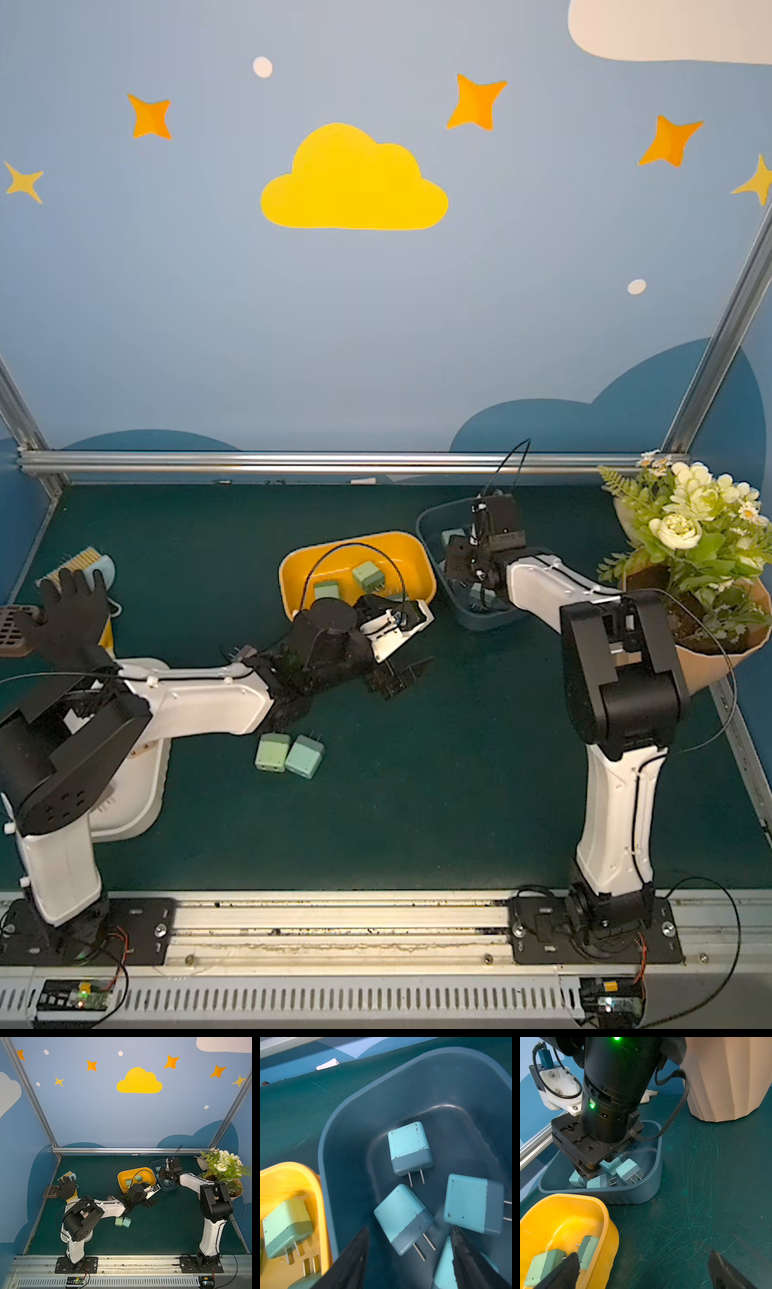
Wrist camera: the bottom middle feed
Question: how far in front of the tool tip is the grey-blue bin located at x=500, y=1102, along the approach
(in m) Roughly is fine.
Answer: Roughly 0.06 m.

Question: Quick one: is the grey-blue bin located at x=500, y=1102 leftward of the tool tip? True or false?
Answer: False.

